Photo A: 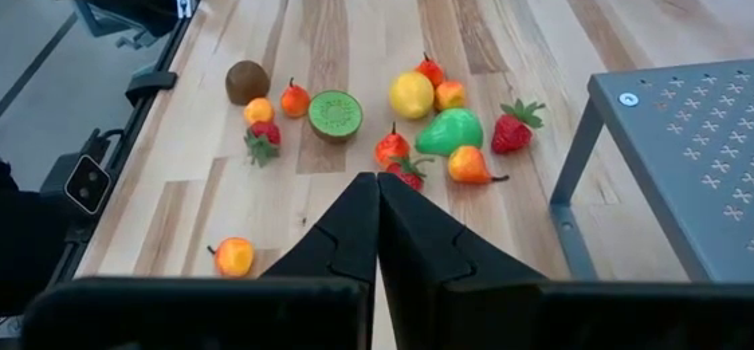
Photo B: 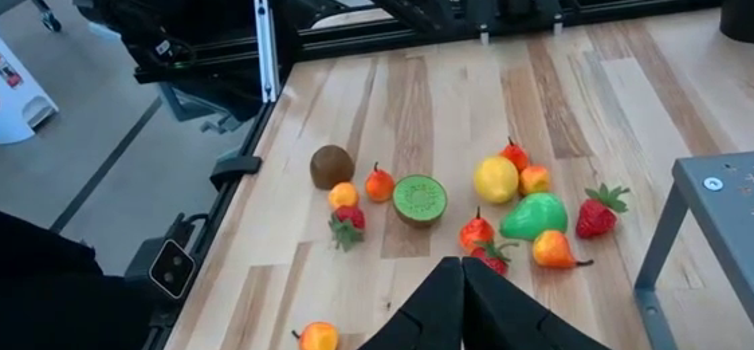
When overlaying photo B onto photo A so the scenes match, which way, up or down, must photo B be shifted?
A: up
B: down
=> A: up
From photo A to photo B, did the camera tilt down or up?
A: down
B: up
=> B: up
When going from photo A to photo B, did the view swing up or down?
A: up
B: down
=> A: up
